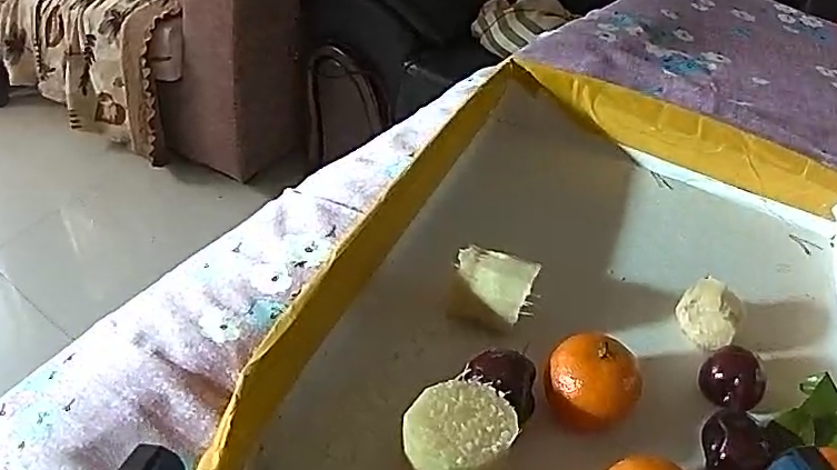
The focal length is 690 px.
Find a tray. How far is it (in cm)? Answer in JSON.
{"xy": [634, 198], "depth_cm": 37.8}
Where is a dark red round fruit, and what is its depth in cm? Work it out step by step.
Position in the image: (510, 373)
Opposite edges: (479, 353), (535, 400)
Size in the image = √((535 − 479)² + (400 − 353)²) = 73 px
True size ≈ 2.7 cm
Depth = focal length × true size / size in the image = 690 × 2.7 / 73 = 25.5 cm
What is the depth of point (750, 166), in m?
0.38
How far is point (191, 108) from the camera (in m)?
1.49
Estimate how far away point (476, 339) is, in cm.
28.8
